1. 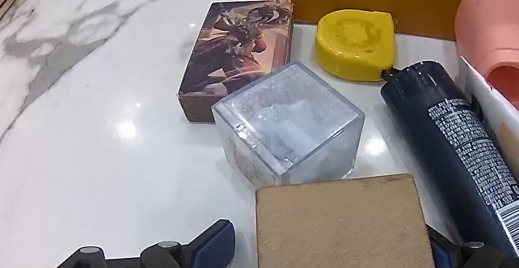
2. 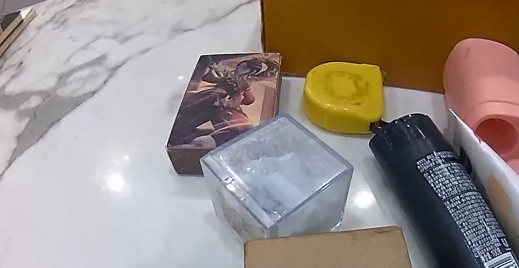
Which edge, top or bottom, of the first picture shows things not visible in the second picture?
Bottom.

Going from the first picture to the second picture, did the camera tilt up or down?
Up.

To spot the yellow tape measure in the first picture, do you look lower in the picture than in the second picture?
No.

